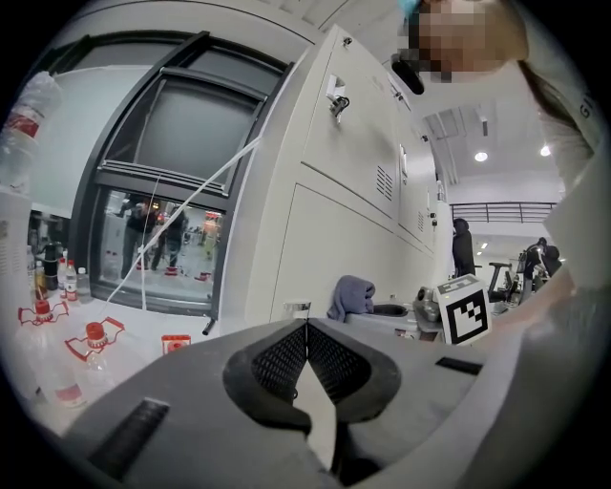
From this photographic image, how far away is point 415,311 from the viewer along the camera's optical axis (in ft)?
0.551

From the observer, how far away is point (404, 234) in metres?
0.354

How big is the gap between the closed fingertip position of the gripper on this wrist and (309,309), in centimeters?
8.9

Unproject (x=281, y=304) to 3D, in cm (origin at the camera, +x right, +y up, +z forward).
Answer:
(-3.0, -7.2, 16.6)

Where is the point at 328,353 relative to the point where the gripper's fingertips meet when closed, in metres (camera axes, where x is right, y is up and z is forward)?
(0.006, -0.012, -0.036)

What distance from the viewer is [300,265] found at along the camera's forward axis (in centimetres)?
17.9

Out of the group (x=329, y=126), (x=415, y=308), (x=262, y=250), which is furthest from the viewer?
(x=329, y=126)

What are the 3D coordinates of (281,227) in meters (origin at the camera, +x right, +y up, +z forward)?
(-0.029, 0.019, 0.162)

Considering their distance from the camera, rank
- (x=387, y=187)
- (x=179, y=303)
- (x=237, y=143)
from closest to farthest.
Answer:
(x=387, y=187) < (x=179, y=303) < (x=237, y=143)

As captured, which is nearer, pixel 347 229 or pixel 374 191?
pixel 347 229

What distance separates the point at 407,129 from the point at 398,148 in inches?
8.92

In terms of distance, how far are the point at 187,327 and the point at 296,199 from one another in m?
0.828

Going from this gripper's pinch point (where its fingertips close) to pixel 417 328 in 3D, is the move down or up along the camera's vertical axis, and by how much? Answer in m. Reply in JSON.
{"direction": "down", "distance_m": 0.046}

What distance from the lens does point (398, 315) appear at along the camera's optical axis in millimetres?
173

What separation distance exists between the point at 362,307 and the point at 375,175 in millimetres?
256

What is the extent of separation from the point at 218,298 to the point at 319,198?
0.809 meters

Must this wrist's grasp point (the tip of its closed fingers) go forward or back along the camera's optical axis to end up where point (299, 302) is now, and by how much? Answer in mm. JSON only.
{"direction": "forward", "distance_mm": 71}

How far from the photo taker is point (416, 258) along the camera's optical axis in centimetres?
43.1

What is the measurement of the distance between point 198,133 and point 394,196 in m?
1.076

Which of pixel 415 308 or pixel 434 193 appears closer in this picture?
pixel 415 308

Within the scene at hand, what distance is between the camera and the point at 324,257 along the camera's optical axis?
20.0 centimetres

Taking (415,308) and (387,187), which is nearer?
(415,308)

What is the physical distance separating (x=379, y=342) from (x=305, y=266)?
0.423 feet

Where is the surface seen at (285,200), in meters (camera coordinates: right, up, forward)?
(-0.024, 0.052, 0.163)

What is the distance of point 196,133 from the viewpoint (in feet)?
2.007

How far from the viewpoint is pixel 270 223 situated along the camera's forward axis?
155 millimetres

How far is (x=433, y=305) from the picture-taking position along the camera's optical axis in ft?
0.480
